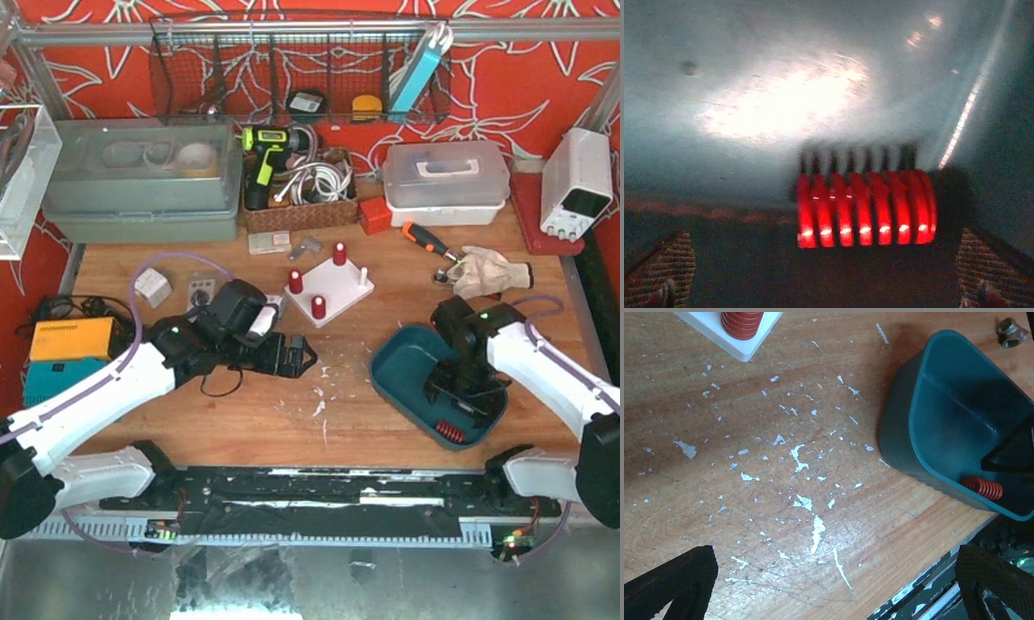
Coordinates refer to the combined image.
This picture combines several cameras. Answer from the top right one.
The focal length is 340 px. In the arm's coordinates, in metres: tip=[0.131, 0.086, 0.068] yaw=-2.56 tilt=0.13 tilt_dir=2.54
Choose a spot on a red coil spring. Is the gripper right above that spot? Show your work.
Red coil spring: pixel (865, 208)
Spot straight below the gripper: (821, 138)
Error right in the image ~ 0.015 m
Error up in the image ~ -0.015 m
Image right, in the arm's axes = (cos(yaw), sin(yaw)) = (cos(-2.56), sin(-2.56)) = (-0.836, -0.549)
Image up, in the arm's axes = (-sin(yaw), cos(yaw)) = (0.549, -0.836)
Move = error right * image right + error up * image up = 0.015 * (-0.836, -0.549) + (-0.015) * (0.549, -0.836) = (-0.021, 0.004) m
Target = tip + move = (0.131, 0.086) + (-0.021, 0.004) = (0.110, 0.090) m
Distance to move = sqrt((-0.021)**2 + 0.004**2) = 0.021 m
Lined up (within 0.02 m)? 0.021 >= 0.02, so no
